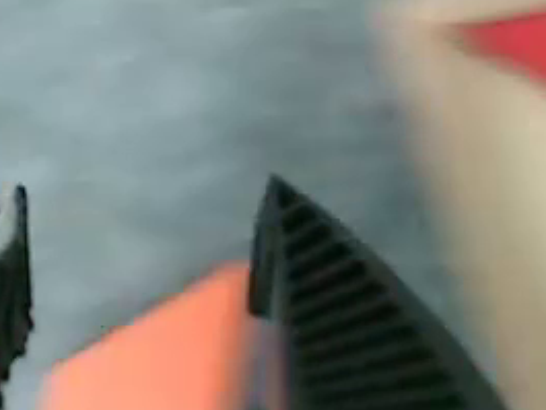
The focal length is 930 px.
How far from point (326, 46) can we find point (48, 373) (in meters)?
0.10

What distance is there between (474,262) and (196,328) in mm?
59

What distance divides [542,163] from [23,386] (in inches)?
4.79

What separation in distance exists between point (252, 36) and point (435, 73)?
1.65 inches

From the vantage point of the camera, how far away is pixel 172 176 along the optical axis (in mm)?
212

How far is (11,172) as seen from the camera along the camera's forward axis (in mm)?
212

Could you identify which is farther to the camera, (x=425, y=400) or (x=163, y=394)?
(x=163, y=394)

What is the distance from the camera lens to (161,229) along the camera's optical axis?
0.691 feet

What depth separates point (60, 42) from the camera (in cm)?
21.6

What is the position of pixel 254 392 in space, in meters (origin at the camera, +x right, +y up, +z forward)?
(-0.004, -0.040, 0.206)

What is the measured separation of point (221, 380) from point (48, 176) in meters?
0.06

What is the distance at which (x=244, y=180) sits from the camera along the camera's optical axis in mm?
212

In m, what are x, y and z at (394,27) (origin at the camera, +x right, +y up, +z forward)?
(0.027, 0.039, 0.208)

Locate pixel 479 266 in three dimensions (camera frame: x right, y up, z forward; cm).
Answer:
(4.2, -1.2, 20.2)

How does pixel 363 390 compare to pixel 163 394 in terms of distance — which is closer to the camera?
pixel 363 390

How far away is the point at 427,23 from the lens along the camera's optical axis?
0.21 meters

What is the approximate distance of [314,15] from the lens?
0.21m

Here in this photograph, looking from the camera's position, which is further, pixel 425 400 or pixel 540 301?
pixel 540 301

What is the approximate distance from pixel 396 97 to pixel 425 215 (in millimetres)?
27

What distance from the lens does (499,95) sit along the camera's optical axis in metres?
0.20

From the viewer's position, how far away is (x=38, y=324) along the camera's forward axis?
0.683ft
